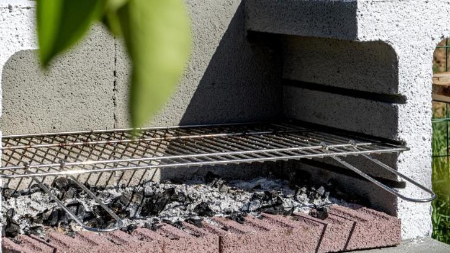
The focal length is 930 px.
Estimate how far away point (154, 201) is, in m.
2.779
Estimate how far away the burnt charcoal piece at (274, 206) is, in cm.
273.0
